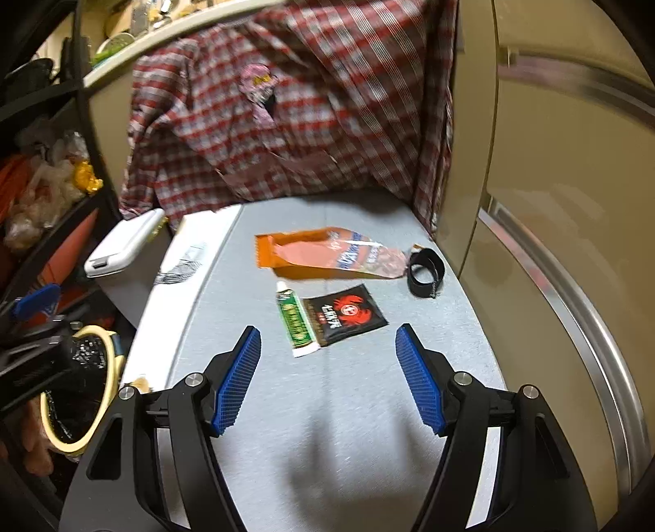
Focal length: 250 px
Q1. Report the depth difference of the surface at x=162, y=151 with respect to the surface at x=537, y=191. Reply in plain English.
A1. Roughly 326 mm farther from the camera.

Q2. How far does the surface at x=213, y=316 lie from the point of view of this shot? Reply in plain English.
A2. 321 mm.

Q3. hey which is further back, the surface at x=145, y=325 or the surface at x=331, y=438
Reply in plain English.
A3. The surface at x=145, y=325, I'd say.

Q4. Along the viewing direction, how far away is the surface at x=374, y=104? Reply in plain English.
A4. The surface at x=374, y=104 sits about 291 mm away.

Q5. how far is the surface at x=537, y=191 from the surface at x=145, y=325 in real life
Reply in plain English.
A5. Estimated: 523 mm.

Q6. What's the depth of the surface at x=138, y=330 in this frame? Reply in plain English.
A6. That's 308 mm.

